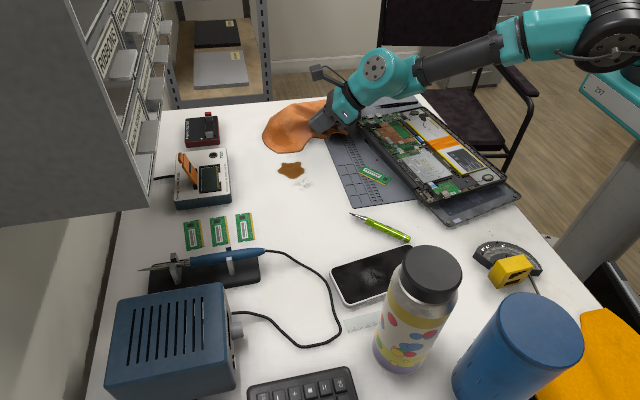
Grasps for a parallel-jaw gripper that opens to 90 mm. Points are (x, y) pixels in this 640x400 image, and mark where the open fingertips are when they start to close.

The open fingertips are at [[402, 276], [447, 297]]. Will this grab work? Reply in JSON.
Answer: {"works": false, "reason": "too_narrow"}

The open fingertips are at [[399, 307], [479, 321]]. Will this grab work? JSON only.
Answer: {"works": false, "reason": "slips"}

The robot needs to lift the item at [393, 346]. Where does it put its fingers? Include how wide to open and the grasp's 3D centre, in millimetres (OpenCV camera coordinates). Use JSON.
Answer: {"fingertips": [[385, 268], [466, 306]], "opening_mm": 89, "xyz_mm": [112, 93, 393]}

